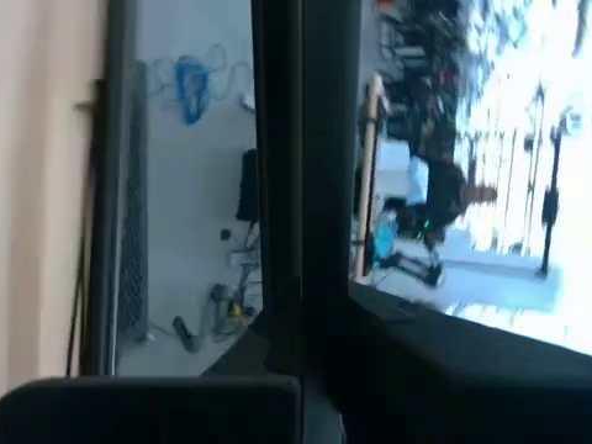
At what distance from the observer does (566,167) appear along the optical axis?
2.799 meters

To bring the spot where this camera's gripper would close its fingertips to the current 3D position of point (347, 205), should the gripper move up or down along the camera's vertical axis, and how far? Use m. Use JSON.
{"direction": "up", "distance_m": 0.022}

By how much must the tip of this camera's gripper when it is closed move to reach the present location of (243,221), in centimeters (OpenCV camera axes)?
(-36.1, -2.3, 256.2)

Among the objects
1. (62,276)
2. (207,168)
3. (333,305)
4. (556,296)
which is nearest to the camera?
(333,305)

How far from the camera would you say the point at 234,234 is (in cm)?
256.5

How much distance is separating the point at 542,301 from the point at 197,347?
90.82 inches

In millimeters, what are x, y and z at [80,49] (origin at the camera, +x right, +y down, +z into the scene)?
(-202, -161, 359)

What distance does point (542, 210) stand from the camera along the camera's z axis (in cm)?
280.0

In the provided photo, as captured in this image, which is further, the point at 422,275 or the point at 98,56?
the point at 422,275

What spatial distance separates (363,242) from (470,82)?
161.3 cm

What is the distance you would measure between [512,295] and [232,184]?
2.059 meters

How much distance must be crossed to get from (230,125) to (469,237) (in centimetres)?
181.9

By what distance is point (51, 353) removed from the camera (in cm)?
35.5

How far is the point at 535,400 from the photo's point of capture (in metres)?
0.036

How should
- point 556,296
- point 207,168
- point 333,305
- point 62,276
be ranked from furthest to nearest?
point 556,296
point 207,168
point 62,276
point 333,305

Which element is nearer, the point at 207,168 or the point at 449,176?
the point at 207,168

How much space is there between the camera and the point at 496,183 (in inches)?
113.01

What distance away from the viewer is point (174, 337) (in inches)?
80.04

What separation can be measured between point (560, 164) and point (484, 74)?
32.07 inches

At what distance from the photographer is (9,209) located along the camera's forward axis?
0.306 meters

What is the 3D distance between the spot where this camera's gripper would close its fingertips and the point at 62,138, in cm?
33.5

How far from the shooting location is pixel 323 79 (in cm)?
6.8

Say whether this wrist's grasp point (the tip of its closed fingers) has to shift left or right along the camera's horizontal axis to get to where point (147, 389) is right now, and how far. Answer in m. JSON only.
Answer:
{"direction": "left", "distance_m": 0.016}

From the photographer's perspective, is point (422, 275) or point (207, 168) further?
point (422, 275)

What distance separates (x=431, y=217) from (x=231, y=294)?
5.001ft

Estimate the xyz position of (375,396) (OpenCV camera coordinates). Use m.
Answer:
(0.012, 0.027, 0.063)

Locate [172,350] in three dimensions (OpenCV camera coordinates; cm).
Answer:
(-64.7, 67.0, 202.4)
